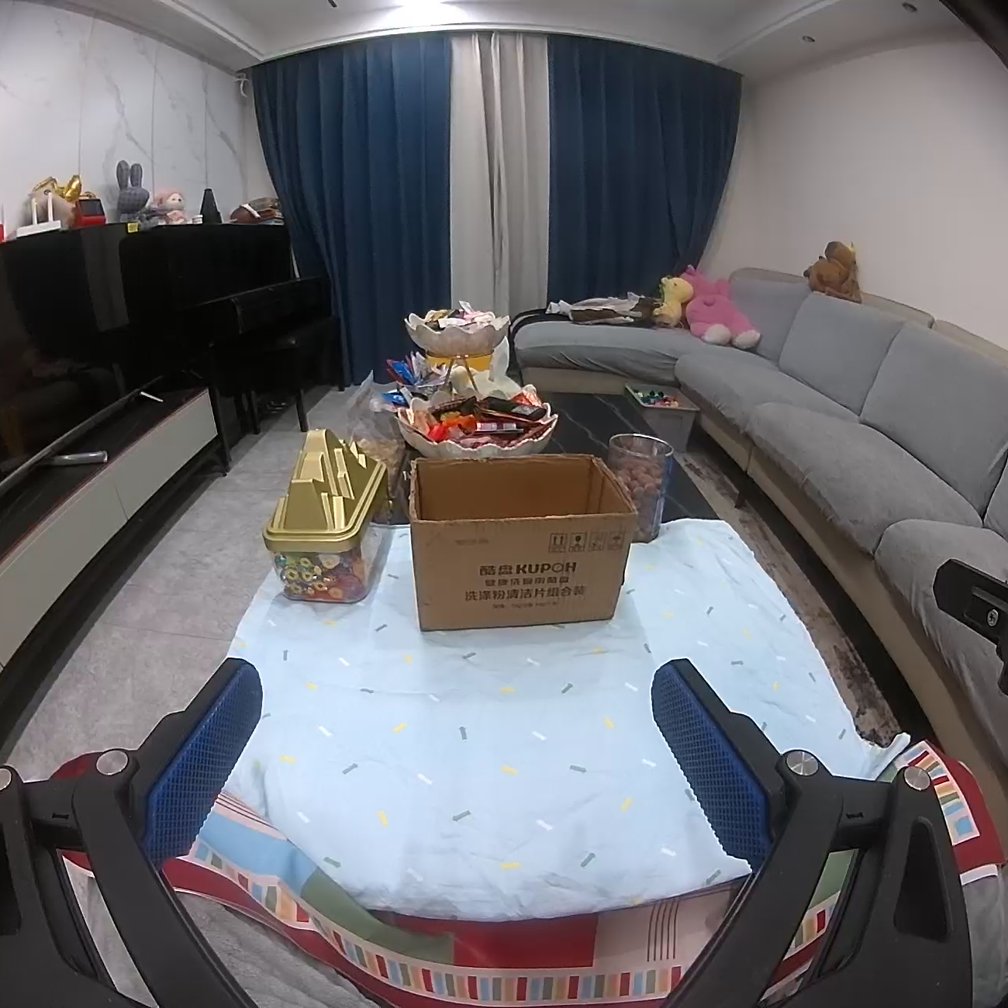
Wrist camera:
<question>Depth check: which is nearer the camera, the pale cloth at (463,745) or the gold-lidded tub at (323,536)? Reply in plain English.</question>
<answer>The pale cloth is closest.</answer>
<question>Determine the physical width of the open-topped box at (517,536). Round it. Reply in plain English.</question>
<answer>Around 23 centimeters across.</answer>
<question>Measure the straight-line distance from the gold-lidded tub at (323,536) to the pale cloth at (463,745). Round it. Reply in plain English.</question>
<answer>~28 centimeters</answer>
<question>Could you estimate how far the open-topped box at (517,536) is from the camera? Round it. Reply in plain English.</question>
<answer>Estimated at 47 centimeters.</answer>
